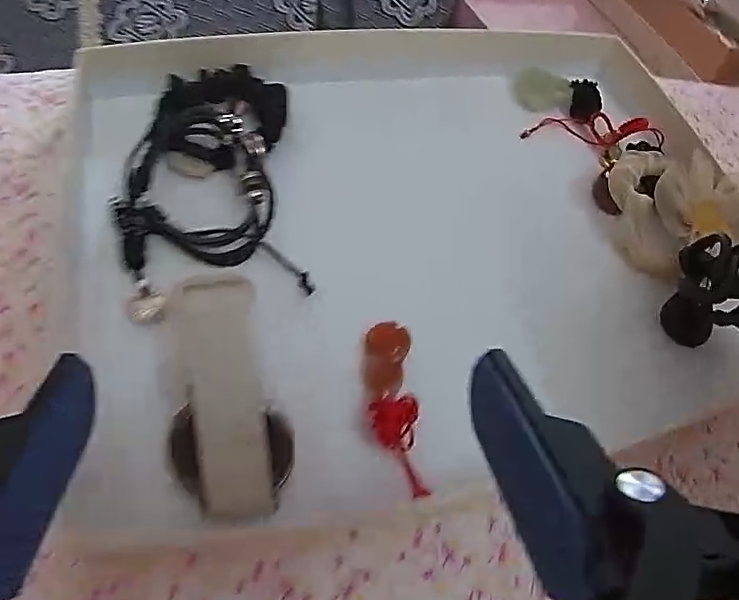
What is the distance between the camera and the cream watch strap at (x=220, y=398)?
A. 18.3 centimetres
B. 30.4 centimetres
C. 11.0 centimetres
A
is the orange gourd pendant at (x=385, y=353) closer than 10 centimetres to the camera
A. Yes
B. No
B
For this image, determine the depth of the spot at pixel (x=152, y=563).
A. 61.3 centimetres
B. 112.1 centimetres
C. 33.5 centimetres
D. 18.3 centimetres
D
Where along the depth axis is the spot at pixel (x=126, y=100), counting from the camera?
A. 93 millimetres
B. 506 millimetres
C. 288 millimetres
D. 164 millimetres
C
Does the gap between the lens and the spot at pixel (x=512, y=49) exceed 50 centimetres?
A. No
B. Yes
A
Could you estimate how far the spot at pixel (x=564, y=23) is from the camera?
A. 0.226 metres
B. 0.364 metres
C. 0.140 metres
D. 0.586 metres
D
